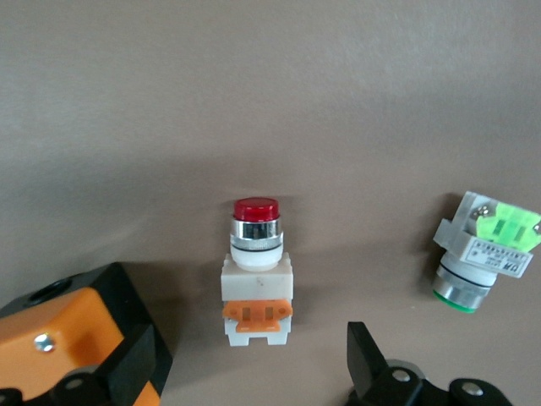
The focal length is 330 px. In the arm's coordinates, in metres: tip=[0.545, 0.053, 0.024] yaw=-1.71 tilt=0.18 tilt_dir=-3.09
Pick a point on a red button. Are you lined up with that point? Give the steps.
Red button: at (252, 209)
Where the gripper would land: (252, 322)
Offset right in the image ≈ 0.002 m
Offset up in the image ≈ 0.060 m
Image right, in the arm's axes = (cos(yaw), sin(yaw)) = (cos(-1.71), sin(-1.71)) = (-0.139, -0.990)
Image up, in the arm's axes = (-sin(yaw), cos(yaw)) = (0.990, -0.139)
Move = offset right × image right + offset up × image up = 0.002 × (-0.139, -0.990) + 0.060 × (0.990, -0.139) = (0.059, -0.010) m
Target = tip + move = (0.545, 0.053) + (0.059, -0.010) = (0.604, 0.043) m
Length of the move = √(0.059² + (-0.010)²) = 0.060 m
Lined up (within 0.02 m)? 0.060 ≥ 0.02, so no
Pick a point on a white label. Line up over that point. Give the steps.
White label: at (510, 261)
Where the gripper would land: (252, 322)
Offset right in the image ≈ 0.134 m
Offset up in the image ≈ 0.028 m
Image right, in the arm's axes = (cos(yaw), sin(yaw)) = (cos(-1.71), sin(-1.71)) = (-0.139, -0.990)
Image up, in the arm's axes = (-sin(yaw), cos(yaw)) = (0.990, -0.139)
Move = offset right × image right + offset up × image up = 0.134 × (-0.139, -0.990) + 0.028 × (0.990, -0.139) = (0.009, -0.137) m
Target = tip + move = (0.545, 0.053) + (0.009, -0.137) = (0.554, -0.084) m
Length of the move = √(0.009² + (-0.137)²) = 0.137 m
Lined up to begin with (within 0.02 m)? 0.137 ≥ 0.02, so no
